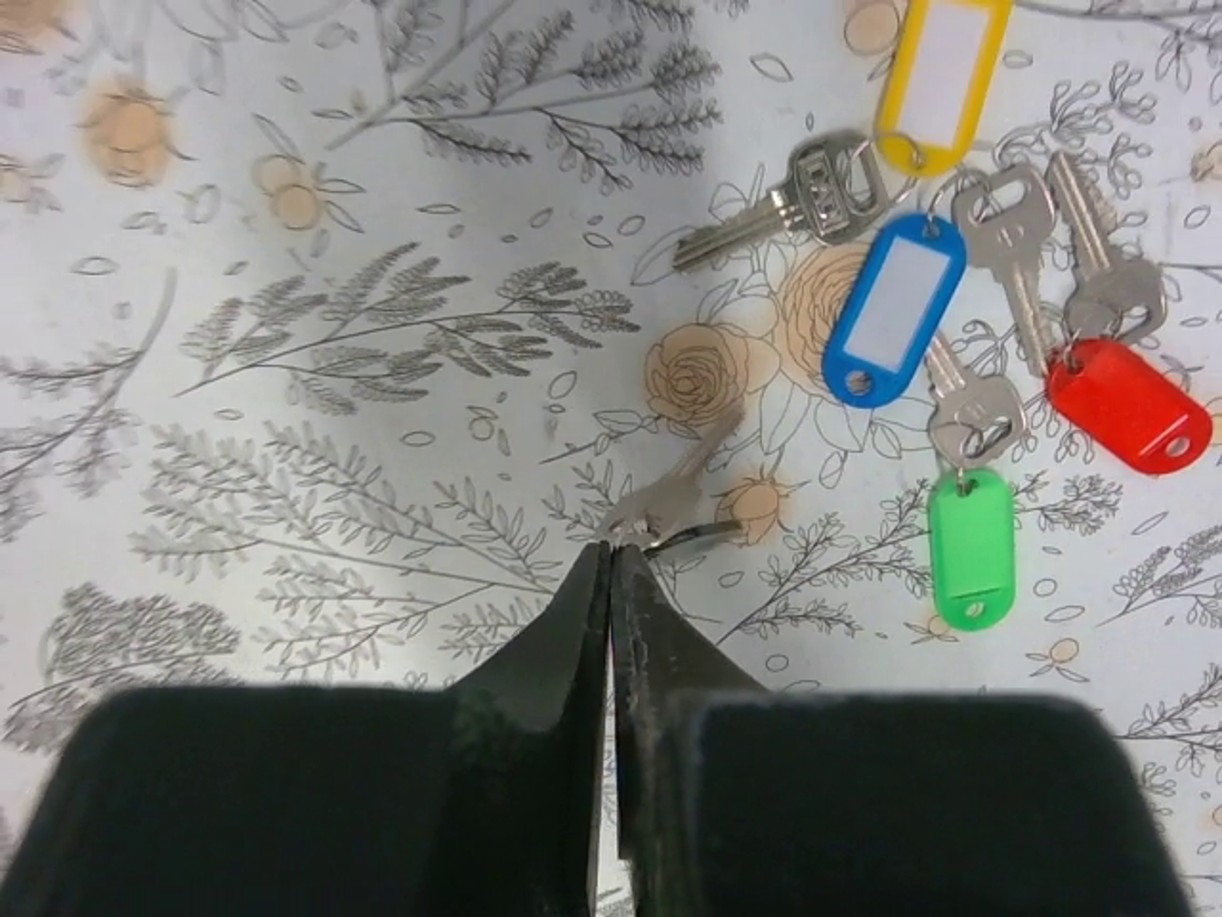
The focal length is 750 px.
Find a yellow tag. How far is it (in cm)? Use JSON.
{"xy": [951, 39], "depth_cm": 17.0}
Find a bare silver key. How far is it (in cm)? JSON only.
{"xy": [1007, 239], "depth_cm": 18.3}
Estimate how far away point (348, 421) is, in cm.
19.0
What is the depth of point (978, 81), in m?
0.171
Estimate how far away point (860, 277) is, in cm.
18.4
